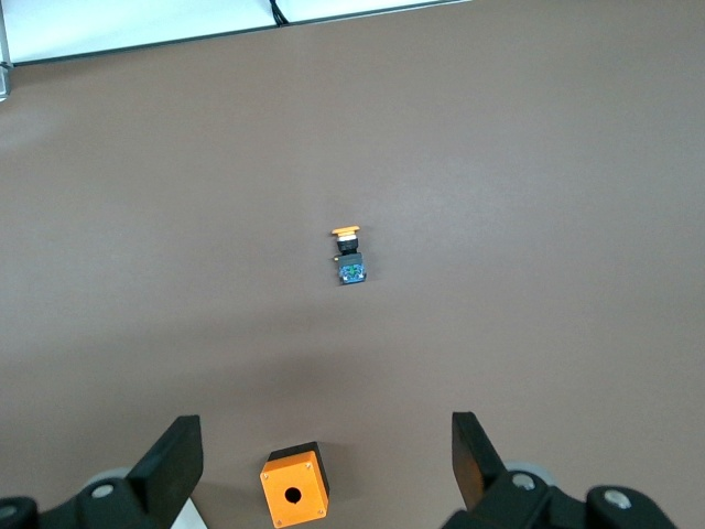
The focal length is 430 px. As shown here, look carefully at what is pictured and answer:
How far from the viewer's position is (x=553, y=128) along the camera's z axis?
596mm

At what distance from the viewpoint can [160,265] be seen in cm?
62.1

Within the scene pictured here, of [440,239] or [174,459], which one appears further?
[440,239]

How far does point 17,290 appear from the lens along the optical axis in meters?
0.628

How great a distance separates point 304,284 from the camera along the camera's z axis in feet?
2.017

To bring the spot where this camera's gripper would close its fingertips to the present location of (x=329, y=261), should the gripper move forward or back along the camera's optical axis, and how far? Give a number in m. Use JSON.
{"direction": "forward", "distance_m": 0.449}

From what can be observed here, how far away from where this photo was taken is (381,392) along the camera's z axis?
616 millimetres

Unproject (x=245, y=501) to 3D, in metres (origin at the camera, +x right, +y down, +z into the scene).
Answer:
(-0.163, 0.349, 0.626)

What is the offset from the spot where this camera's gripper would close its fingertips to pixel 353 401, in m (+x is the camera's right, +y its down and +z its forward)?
(0.008, 0.137, 0.454)

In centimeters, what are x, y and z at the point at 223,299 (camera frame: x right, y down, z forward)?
(-19.2, 4.8, 61.9)

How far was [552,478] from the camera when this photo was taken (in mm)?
612

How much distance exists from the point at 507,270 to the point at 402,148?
0.229 metres

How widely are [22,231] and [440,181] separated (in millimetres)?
618

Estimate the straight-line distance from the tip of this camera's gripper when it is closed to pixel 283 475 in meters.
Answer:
0.457

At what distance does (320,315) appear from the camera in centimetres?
61.5

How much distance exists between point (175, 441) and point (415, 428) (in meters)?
0.539

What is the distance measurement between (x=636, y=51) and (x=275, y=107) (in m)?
0.511

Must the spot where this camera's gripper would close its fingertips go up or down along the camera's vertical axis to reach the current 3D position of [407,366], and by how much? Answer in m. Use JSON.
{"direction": "down", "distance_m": 0.084}

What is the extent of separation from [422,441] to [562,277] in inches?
12.18

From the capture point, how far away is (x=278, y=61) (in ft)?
1.989

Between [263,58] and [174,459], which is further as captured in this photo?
[263,58]

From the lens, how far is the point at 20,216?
62.5 cm

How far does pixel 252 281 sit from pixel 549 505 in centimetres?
55.5

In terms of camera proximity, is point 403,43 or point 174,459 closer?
point 174,459

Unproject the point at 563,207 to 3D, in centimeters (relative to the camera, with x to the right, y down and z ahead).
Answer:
(29.4, -8.3, 59.9)
